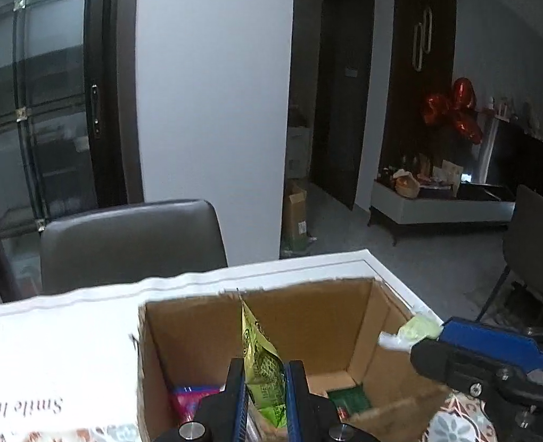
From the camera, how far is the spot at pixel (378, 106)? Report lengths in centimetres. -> 241.9 centimetres
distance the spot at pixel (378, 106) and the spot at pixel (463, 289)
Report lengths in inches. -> 59.6 inches
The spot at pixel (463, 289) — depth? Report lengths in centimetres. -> 185.4 centimetres
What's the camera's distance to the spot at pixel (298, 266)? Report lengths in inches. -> 24.6 inches
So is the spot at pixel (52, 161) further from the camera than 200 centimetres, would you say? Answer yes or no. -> No
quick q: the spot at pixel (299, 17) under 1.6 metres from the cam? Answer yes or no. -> No
